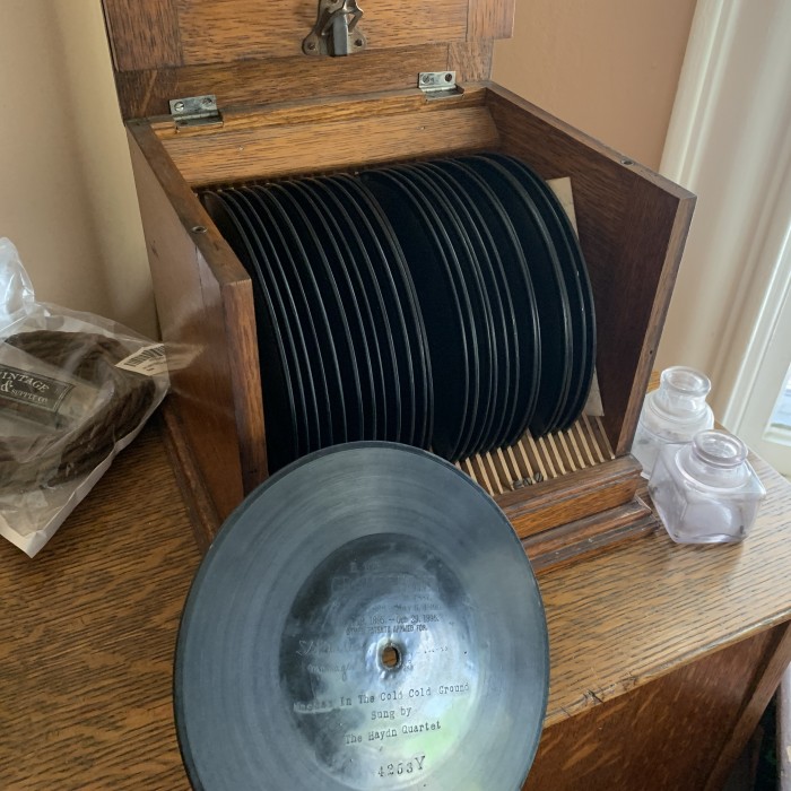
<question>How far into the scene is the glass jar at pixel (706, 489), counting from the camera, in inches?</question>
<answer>30.1 in</answer>
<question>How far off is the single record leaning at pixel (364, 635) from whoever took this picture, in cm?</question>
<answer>62.8 cm</answer>
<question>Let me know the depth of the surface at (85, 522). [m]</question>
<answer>0.776 m</answer>
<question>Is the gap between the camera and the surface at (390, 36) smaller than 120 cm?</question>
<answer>yes</answer>
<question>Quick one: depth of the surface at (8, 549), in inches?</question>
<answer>29.8 in</answer>
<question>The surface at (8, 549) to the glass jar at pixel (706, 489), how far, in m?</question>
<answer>0.402 m</answer>
